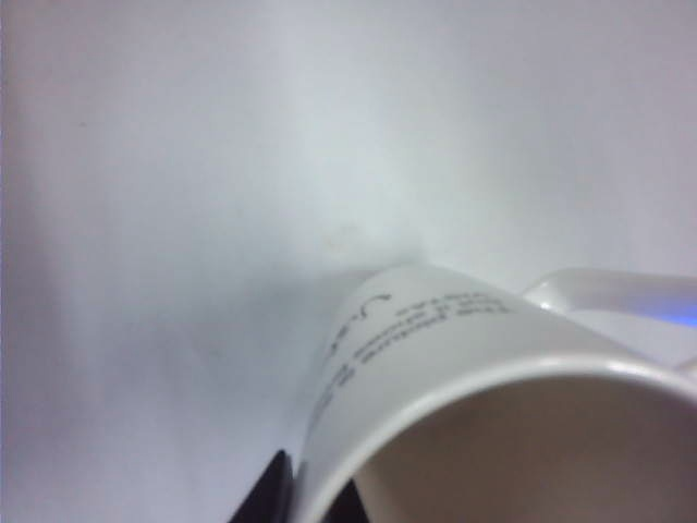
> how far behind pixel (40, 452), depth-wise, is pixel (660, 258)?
0.078m
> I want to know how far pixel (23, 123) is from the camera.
0.189m
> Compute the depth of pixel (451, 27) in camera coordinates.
0.240m
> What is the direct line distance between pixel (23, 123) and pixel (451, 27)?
0.190m
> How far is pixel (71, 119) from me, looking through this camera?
0.193m
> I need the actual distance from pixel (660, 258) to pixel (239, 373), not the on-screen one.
0.218m
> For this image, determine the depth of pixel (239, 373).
0.199m
